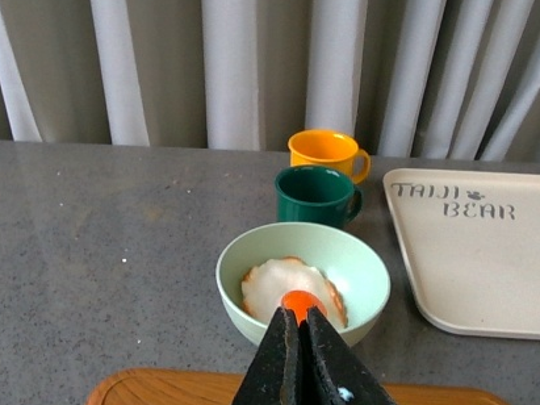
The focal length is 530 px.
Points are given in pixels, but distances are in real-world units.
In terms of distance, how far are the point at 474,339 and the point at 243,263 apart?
195 mm

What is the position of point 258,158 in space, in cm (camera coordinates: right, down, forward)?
(-1.6, -5.7, 68.5)

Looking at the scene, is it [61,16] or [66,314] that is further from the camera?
[61,16]

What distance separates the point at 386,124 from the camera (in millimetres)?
692

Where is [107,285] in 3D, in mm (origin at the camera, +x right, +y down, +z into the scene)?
(-145, 74, 458)

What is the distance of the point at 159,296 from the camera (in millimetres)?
449

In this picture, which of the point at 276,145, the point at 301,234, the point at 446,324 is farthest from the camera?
the point at 276,145

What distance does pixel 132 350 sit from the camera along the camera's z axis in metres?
0.395

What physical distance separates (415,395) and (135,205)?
35.3 cm

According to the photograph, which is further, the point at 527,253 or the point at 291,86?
the point at 291,86

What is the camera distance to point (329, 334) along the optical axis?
3.49 inches

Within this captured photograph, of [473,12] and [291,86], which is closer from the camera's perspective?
[473,12]

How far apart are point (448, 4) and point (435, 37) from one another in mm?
39

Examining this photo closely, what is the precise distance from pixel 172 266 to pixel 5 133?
405 millimetres

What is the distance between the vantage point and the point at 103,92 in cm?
69.9

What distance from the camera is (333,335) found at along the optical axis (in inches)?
3.49

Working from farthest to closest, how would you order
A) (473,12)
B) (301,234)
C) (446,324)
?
(473,12), (301,234), (446,324)

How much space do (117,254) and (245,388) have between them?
449 millimetres

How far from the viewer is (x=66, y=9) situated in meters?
0.636

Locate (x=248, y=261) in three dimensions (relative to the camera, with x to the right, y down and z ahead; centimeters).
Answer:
(-1.8, 4.9, 43.7)

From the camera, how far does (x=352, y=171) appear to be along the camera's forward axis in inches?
23.73

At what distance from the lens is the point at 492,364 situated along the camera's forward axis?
1.316 ft

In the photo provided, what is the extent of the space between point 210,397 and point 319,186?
248mm
